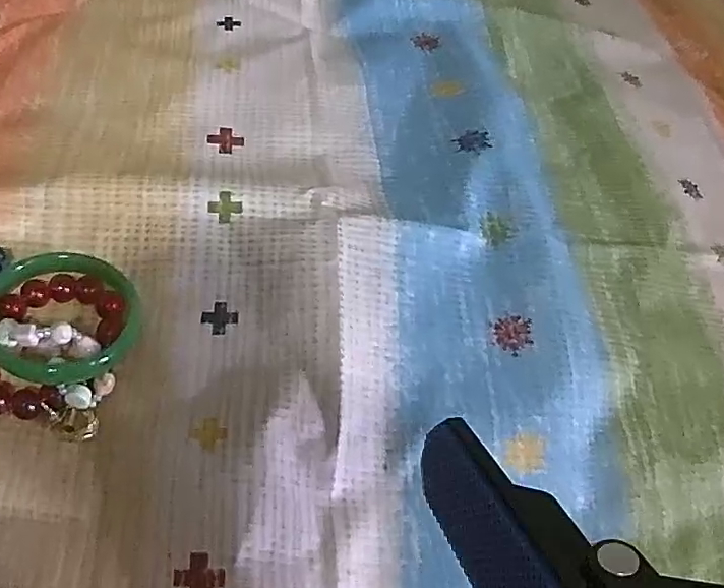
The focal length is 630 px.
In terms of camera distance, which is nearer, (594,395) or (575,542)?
(575,542)

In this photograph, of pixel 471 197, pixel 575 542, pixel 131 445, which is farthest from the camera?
pixel 471 197

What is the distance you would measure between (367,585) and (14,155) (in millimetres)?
274

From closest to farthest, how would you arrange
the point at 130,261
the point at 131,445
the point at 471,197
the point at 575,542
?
1. the point at 575,542
2. the point at 131,445
3. the point at 130,261
4. the point at 471,197

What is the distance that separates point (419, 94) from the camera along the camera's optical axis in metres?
0.38

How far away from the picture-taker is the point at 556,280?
0.32 meters

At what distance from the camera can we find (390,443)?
0.849 feet

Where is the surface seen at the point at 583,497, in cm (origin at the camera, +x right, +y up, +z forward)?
(10.5, -9.0, 26.3)

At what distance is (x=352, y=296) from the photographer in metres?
0.28

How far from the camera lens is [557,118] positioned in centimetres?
40.4

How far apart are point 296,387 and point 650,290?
21.4cm

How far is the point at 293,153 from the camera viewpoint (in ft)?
1.09

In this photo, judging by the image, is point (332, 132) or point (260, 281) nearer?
point (260, 281)

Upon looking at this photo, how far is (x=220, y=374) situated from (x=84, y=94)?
198 mm

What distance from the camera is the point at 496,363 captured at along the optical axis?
0.943ft

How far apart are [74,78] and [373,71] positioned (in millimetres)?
188

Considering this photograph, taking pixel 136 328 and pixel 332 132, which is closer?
pixel 136 328

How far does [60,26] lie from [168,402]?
282 mm

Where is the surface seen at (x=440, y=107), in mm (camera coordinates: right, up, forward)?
(53, 113, 376)

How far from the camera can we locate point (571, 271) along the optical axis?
1.071 feet

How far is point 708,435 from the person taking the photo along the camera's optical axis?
29.4cm

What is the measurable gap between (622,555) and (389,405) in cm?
19.0

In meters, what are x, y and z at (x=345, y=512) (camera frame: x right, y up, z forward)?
(-0.003, -0.085, 0.237)
